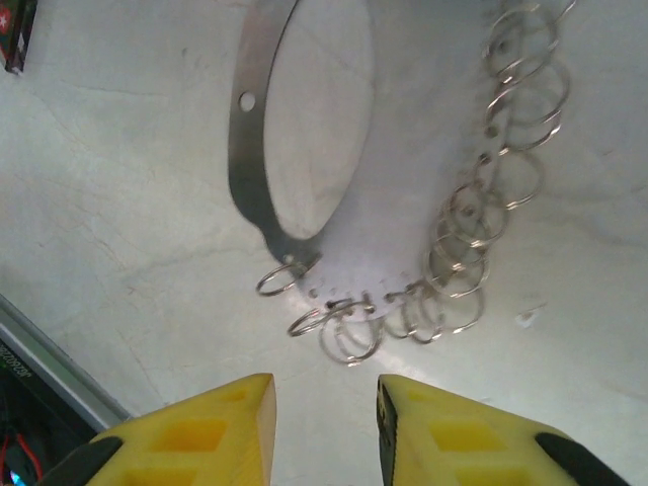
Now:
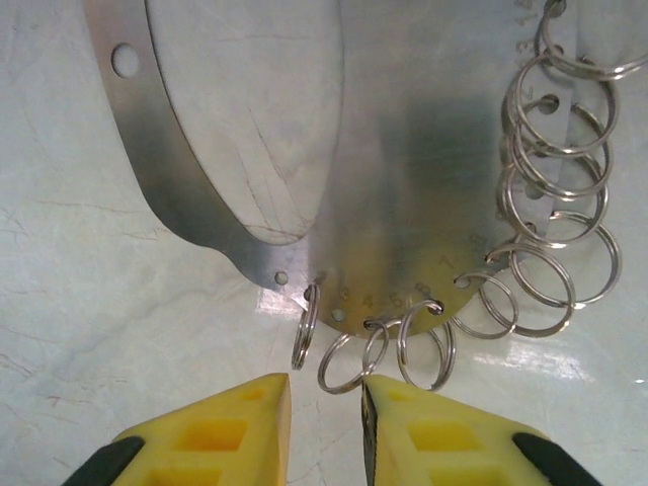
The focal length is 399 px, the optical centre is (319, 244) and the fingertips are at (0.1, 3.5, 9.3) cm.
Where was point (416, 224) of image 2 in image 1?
[374, 255]
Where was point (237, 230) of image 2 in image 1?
[273, 221]
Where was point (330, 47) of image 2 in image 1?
[362, 132]
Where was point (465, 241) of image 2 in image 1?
[398, 275]
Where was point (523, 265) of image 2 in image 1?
[427, 299]
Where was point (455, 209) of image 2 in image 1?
[398, 253]
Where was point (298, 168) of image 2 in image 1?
[324, 196]
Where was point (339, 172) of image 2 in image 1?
[344, 207]
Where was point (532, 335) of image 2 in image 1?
[417, 342]
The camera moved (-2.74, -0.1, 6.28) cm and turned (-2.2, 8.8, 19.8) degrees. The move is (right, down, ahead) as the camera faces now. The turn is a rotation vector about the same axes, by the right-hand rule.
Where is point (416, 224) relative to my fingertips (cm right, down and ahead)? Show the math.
Match in image 1: (374, 255)
Lens distortion: small
Corrected for the turn = (374, 255) rotated by (2.2, -8.8, -19.8) degrees = (311, 231)
Disparity in x = 311 − 416 = -105 px
Pixels from centre = 311 − 319 = -8 px
Depth = (focal length × move right − pixels from centre × move ahead) / disparity = (399 × (-2.74) − (-8) × 6.28) / (-105) = (-1093.26 − (-50.24)) / (-105) = -1043.02 / (-105) = 9.9 cm
Right of the camera = (x − centre x) × depth / focal length = (416 − 319) × 9.9 / 399 = 2.4 cm
Down from the camera = (y − centre y) × depth / focal length = (224 − 244) × 9.9 / 399 = -0.5 cm
From the fingertips = (right, down, depth) − fingertips = (2.4, -0.5, 9.9) − (0.1, 3.5, 9.3) = (2.3, -4.0, 0.6) cm
If I closed now, would that point be between the fingertips? no
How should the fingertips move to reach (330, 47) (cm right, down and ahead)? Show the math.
Match in image 1: (362, 132)
Lens distortion: small
Corrected for the turn = (362, 132) rotated by (2.2, -8.8, -19.8) degrees = (258, 118)
Disparity in x = 258 − 330 = -72 px
Pixels from centre = 258 − 319 = -61 px
Depth = (focal length × move right − pixels from centre × move ahead) / disparity = (399 × (-2.74) − (-61) × 6.28) / (-72) = (-1093.26 − (-383.08)) / (-72) = -710.18 / (-72) = 9.9 cm
Right of the camera = (x − centre x) × depth / focal length = (330 − 319) × 9.9 / 399 = 0.3 cm
Down from the camera = (y − centre y) × depth / focal length = (47 − 244) × 9.9 / 399 = -4.9 cm
From the fingertips = (right, down, depth) − fingertips = (0.3, -4.9, 9.9) − (0.1, 3.5, 9.3) = (0.2, -8.4, 0.6) cm
If I closed now, would that point be between the fingertips? no
